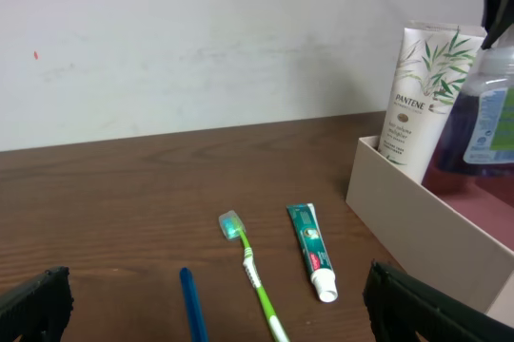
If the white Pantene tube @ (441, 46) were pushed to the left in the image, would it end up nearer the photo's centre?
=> Yes.
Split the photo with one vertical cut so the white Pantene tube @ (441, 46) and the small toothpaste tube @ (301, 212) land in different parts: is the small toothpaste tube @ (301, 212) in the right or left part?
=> Left.
